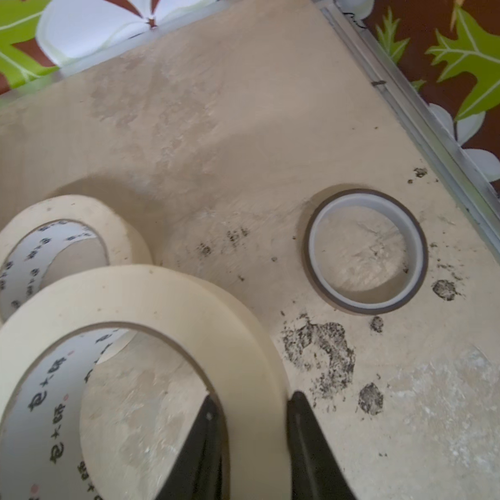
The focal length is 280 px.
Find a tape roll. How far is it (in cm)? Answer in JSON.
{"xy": [368, 198], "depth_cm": 22.3}
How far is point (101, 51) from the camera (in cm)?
32.1
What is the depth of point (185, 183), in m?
0.250
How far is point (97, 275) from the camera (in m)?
0.096
